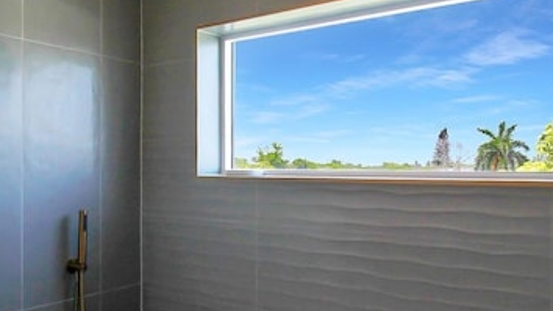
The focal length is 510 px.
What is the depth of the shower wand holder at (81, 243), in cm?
180.3
